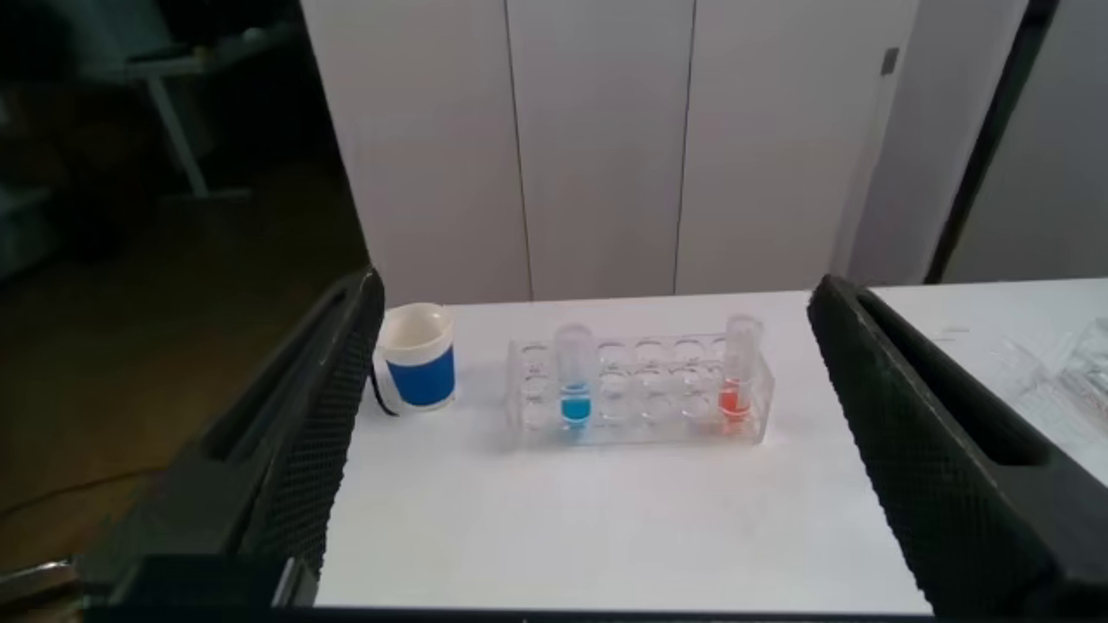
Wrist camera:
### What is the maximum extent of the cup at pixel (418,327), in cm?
10.6 centimeters

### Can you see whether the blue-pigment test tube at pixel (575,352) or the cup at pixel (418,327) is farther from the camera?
The cup

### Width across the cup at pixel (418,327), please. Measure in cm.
6.6 centimeters

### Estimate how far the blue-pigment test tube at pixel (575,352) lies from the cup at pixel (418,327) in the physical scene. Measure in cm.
17.5 centimeters

